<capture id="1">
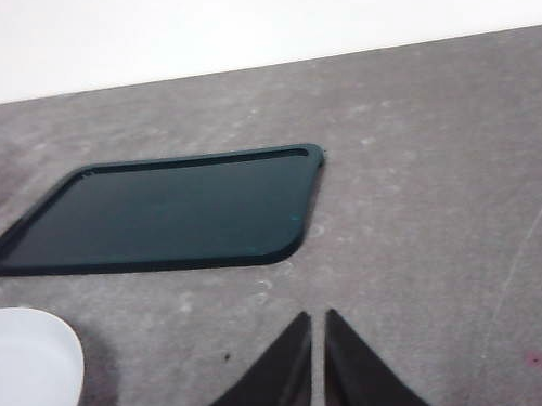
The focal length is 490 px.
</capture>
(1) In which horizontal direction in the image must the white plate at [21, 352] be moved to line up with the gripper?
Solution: right
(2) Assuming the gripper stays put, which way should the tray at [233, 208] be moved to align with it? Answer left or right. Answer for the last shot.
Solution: right
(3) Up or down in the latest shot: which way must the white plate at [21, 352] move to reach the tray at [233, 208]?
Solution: up
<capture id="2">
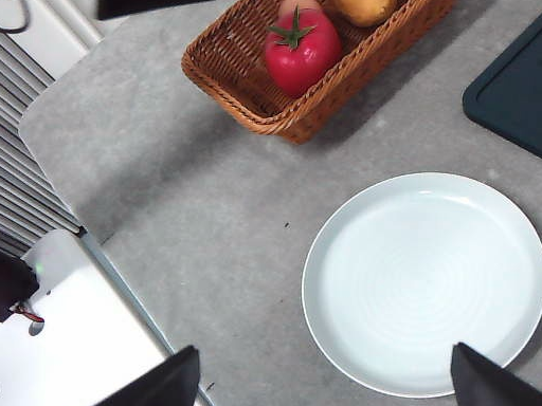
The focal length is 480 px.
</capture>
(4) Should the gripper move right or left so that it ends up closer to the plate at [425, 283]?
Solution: right
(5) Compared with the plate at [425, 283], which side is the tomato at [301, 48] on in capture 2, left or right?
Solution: left
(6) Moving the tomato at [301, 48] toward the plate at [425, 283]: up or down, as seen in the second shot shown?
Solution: down
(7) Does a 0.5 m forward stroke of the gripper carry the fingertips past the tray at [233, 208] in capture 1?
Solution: yes
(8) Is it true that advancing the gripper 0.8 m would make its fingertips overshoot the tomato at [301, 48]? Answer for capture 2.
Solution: yes
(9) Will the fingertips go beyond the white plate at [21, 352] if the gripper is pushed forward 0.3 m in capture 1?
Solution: yes
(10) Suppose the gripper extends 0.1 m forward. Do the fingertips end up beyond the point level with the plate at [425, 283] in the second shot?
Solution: no
